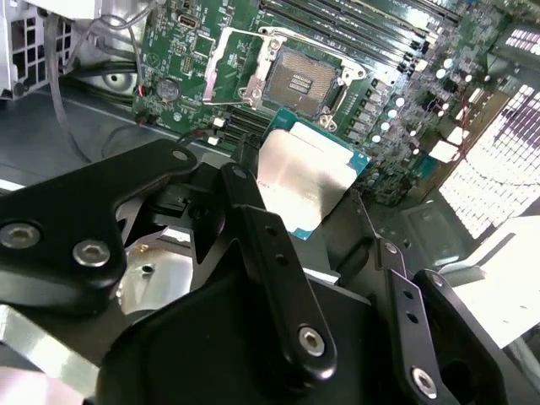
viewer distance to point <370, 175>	36.0 centimeters
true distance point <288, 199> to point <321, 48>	18.8 centimeters
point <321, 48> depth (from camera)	28.6 centimeters
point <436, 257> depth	27.2 centimeters
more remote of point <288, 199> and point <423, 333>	point <288, 199>
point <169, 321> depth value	6.4 centimeters
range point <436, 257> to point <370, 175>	11.9 centimeters
